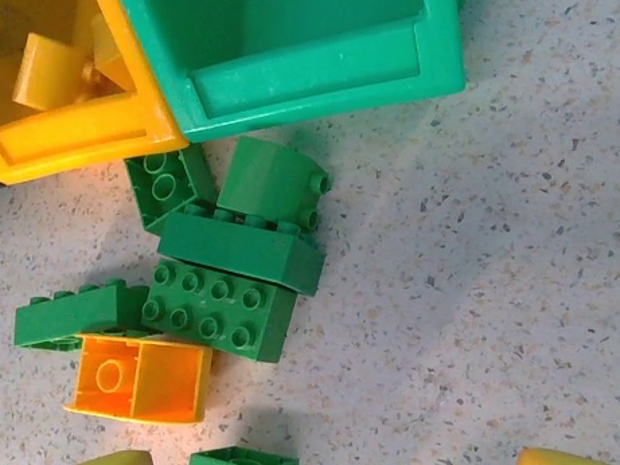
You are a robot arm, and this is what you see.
To crop the orange brick at 140,378 out of the photo while keeping the green bricks at 230,277, which edge should you trim from: top or bottom?
1: bottom
2: top

1

Is it true that the orange brick at 140,378 is anywhere but the right half of the image?
1: yes
2: no

1

Would the orange brick at 140,378 sit on the right once the photo is rotated through 180 degrees?
1: yes
2: no

1

